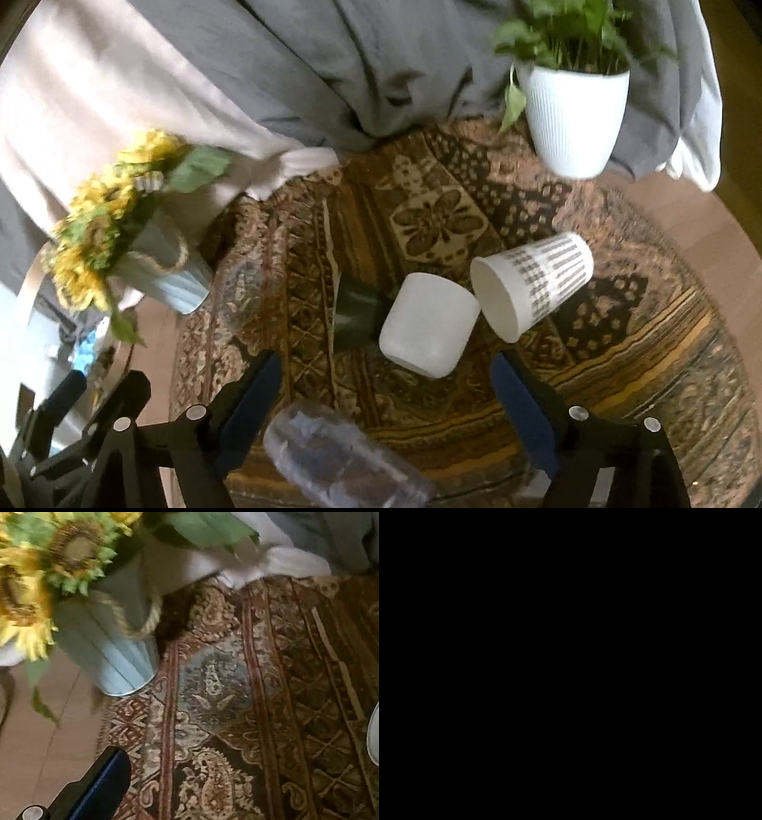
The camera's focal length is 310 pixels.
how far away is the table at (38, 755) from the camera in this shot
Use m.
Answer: 0.368m
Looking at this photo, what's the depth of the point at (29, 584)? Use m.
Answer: 0.196m
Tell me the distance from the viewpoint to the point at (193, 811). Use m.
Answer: 0.265m
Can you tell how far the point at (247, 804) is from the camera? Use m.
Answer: 0.256m
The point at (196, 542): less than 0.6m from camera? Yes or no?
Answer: yes
